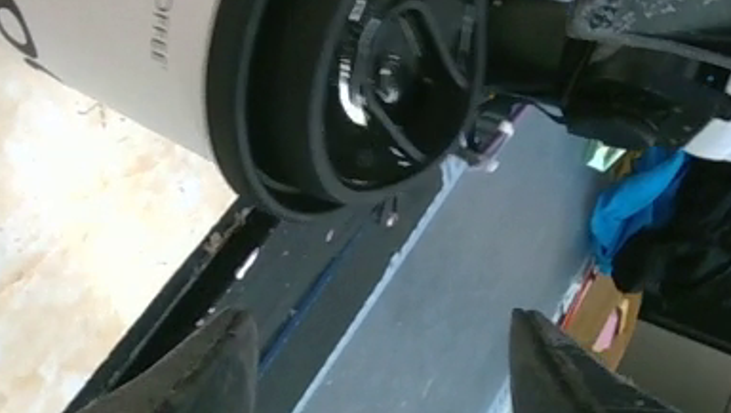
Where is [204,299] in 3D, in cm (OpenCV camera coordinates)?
(-7.3, 4.3, 37.6)

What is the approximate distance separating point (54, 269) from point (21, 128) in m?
0.056

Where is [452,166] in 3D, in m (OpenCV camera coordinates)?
(0.058, -0.026, 0.546)

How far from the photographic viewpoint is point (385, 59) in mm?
189

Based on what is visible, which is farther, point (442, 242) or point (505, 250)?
point (505, 250)

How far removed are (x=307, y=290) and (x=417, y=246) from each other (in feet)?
0.380

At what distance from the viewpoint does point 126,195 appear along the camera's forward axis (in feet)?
1.028

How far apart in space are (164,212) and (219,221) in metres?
0.039

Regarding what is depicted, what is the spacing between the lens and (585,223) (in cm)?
88.1

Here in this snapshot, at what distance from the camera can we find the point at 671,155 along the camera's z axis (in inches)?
33.56

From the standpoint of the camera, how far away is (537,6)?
1.594 ft

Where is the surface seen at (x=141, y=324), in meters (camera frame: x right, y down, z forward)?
(-0.094, 0.050, 0.347)

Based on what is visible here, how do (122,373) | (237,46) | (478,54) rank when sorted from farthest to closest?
(122,373)
(478,54)
(237,46)

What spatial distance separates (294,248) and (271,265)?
0.017 m

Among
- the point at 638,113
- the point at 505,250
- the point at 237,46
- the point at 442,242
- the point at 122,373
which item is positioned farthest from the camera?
the point at 505,250

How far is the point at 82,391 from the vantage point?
1.073 feet

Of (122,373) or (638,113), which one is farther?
(638,113)

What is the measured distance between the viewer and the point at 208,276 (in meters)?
0.374

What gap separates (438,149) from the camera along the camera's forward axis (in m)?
0.213

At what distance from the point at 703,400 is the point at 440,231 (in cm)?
441.3

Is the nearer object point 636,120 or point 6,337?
point 6,337

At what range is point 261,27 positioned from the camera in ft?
0.566

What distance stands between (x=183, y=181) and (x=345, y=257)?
14.5cm
